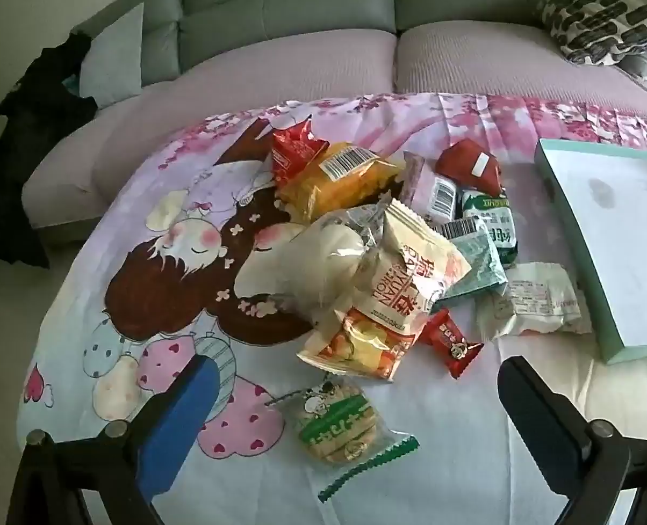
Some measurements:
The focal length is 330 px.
Input: I want the depth gap: how far behind the spot at pixel (481,416) is the pink cartoon cloth seen at (154,270)?
A: 13.5 centimeters
B: 29.4 centimeters
C: 63.9 centimeters
D: 139.0 centimeters
Output: A
Input: I want the depth gap: how far behind the green-and-white biscuit packet seen at (340,425) is the spot at pixel (445,100)?
A: 22.7 centimeters
B: 37.2 centimeters
Output: A
Input: I want the depth gap: how far behind the spot at pixel (384,446) is the grey sofa seen at (283,2)?
A: 61.9 centimeters
B: 110.2 centimeters
Output: A
Input: I want the depth gap: how far behind the spot at pixel (450,416) is the spot at pixel (317,2)?
A: 60.0 centimeters
B: 35.9 centimeters
Output: A
Input: How much distance separates the camera from the spot at pixel (360,37)?
A: 71.2 centimeters
B: 126.4 centimeters
C: 40.1 centimeters
D: 224.5 centimeters
Output: A
Input: What depth would a depth sensor at the camera report for the spot at pixel (424,491)?
A: 3.5 centimeters
B: 9.1 centimeters
C: 5.7 centimeters
D: 14.8 centimeters
Output: D
